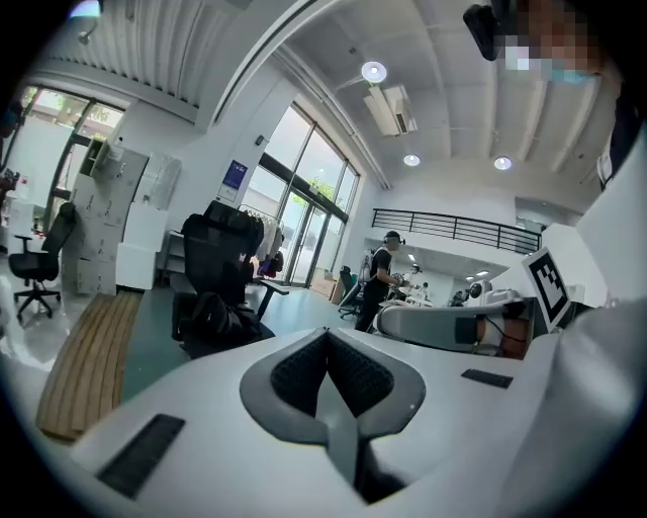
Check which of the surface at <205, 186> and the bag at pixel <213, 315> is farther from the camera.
the surface at <205, 186>

